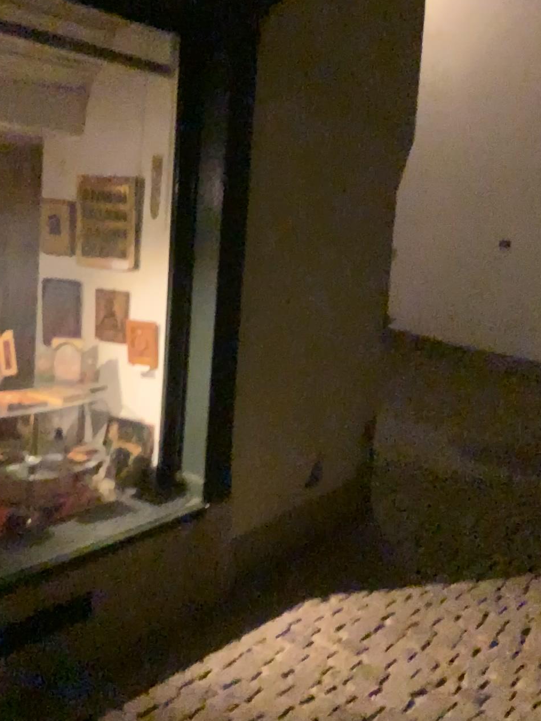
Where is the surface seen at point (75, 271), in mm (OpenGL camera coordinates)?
(-781, 359, -3673)

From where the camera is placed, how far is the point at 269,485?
396 cm

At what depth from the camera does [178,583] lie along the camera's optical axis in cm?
345

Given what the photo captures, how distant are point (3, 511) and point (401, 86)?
270 cm

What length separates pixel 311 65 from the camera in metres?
3.80

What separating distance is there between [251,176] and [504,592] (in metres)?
2.05

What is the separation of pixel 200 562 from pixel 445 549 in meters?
1.33

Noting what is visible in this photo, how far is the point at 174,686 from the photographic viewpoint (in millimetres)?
2980

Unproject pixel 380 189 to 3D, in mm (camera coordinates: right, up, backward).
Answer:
(527, 817, -4351)

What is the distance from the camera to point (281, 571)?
399 cm

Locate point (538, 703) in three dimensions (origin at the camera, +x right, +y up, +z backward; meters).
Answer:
(0.88, -1.12, -3.12)

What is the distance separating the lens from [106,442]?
3.61 m

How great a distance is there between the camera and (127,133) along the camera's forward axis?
352 cm

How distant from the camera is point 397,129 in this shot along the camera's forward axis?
4.36 meters

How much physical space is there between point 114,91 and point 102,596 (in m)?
1.87

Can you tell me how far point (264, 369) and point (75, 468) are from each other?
845 millimetres

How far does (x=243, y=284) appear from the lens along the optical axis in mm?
3587

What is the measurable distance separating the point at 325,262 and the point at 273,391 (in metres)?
0.66
